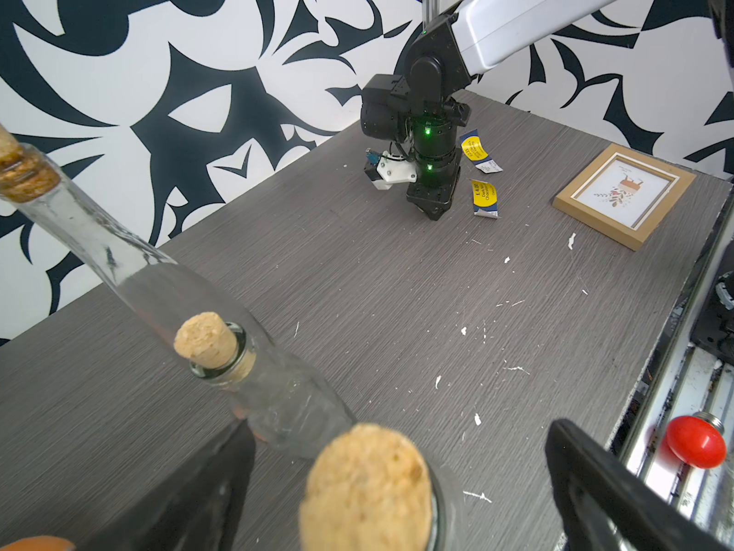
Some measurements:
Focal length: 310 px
**Tell me the distance from the viewpoint to the spot at pixel (633, 77). Use cm.**
54.6 cm

**Which is further off, the spot at pixel (661, 118) or the spot at pixel (711, 264)?**
the spot at pixel (661, 118)

**Assess if the spot at pixel (148, 454) is at a larger distance from the camera than the spot at pixel (243, 145).**
nope

**What's the depth of the spot at pixel (352, 236) in this frame? Use cm.**
54.9 cm

**If I'm looking through this camera, how far away is the spot at pixel (63, 469)? Use cm.**
42.0 cm

